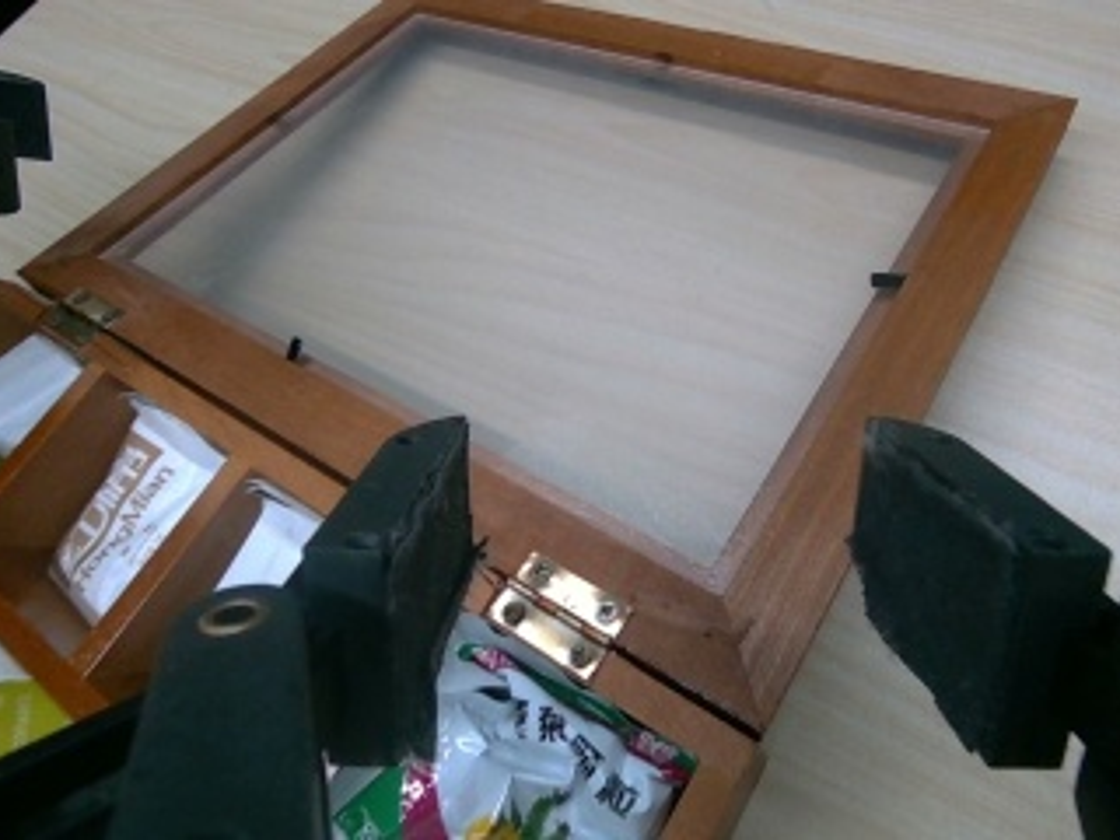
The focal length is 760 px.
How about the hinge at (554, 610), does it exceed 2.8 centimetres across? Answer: No.
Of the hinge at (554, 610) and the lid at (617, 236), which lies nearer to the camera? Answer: The hinge.
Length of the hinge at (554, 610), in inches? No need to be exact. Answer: 1 inch.
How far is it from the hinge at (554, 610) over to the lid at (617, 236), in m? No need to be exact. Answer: 0.14 metres.
